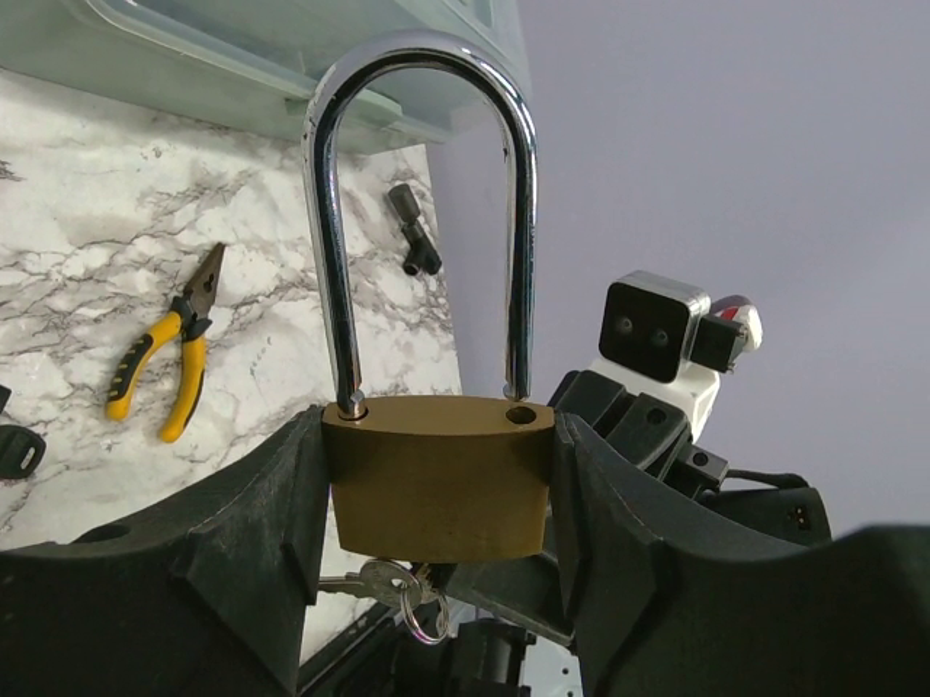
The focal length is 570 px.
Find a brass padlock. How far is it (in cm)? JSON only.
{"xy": [441, 478], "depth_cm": 13.2}
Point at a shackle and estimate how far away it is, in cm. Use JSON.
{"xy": [385, 54], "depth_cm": 9.9}
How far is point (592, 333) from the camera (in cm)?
77.6
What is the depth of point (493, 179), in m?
0.820
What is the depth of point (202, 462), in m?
0.412
